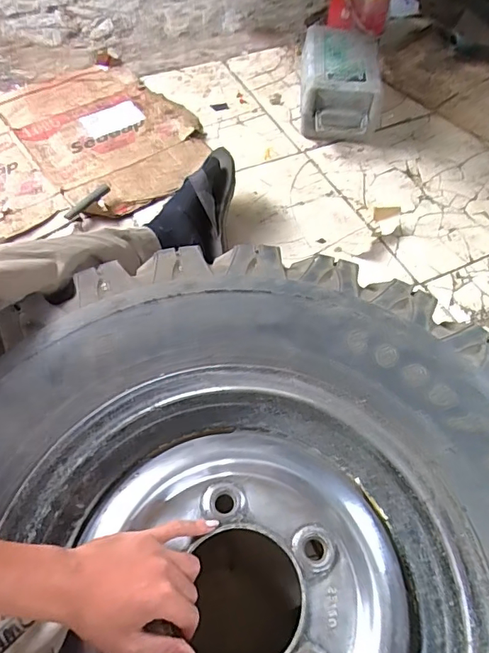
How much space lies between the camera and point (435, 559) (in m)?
0.463

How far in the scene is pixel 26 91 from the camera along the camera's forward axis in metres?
1.008

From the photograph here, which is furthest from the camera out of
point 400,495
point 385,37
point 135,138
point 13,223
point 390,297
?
point 385,37

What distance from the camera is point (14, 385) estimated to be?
47.4 cm

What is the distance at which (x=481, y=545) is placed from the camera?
0.434m

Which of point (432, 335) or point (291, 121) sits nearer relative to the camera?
point (432, 335)

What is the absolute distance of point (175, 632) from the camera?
1.319 ft

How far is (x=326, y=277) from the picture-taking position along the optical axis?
0.572m

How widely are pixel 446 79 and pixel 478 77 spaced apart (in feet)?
0.221

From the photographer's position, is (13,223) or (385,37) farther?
(385,37)

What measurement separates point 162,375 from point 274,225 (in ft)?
1.489

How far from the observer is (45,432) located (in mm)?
470

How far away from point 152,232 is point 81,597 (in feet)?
1.639

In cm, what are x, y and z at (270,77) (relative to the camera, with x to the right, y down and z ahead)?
(5.8, -55.4, 106.0)

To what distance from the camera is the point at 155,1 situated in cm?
114.1

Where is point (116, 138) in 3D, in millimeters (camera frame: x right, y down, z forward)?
(-260, -382, 970)

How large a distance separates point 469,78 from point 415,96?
131mm

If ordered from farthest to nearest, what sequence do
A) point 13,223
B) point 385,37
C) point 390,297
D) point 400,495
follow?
point 385,37 → point 13,223 → point 390,297 → point 400,495

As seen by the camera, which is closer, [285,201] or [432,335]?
[432,335]

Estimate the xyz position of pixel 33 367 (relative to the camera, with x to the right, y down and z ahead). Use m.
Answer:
(-0.214, 0.041, 0.485)

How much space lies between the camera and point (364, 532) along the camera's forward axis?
460 mm

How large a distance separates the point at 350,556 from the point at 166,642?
179 millimetres

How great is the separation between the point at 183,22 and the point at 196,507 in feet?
3.625
